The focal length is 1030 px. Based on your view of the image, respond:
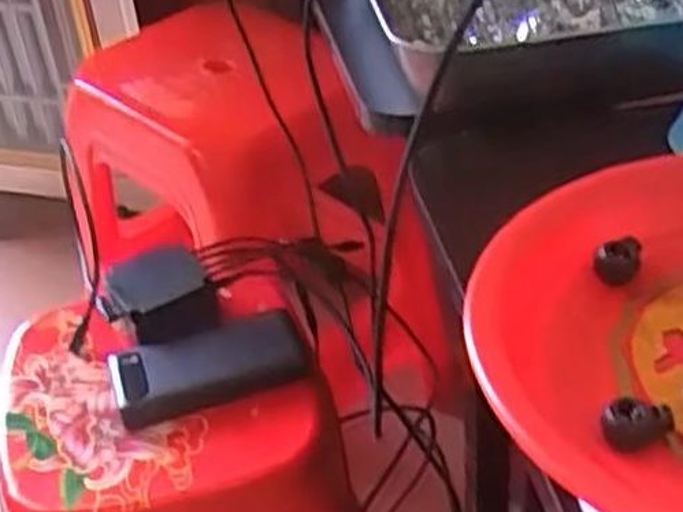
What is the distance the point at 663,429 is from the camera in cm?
34.3

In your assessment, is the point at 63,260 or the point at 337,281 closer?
the point at 337,281

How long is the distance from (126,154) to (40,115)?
0.45 metres

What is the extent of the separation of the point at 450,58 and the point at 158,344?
0.42 m

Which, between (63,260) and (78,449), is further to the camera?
(63,260)

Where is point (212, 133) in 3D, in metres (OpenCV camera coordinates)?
(-0.137, -0.131, 1.092)

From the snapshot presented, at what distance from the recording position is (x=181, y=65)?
110.5cm

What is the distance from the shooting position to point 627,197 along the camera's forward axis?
0.44m

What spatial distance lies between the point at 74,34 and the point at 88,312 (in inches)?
25.00

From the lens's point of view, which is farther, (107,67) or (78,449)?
(107,67)

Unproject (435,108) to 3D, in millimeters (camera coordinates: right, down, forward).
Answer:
(49, -76, 536)

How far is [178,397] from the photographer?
79.9 centimetres

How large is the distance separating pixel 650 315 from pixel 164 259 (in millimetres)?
554

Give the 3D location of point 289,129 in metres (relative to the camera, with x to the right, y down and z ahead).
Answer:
(-0.052, -0.127, 1.034)

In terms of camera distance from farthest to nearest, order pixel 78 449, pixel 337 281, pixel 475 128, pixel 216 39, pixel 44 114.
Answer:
1. pixel 44 114
2. pixel 216 39
3. pixel 337 281
4. pixel 78 449
5. pixel 475 128

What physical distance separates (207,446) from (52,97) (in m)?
0.84

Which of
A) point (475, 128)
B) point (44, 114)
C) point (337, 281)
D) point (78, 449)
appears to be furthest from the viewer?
point (44, 114)

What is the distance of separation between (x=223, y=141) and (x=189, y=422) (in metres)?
0.39

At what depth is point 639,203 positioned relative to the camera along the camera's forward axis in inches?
17.38

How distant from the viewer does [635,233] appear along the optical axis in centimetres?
43.5

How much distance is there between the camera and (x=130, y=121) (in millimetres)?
1065

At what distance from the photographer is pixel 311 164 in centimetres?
110.0

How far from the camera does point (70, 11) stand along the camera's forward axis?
1.36 m
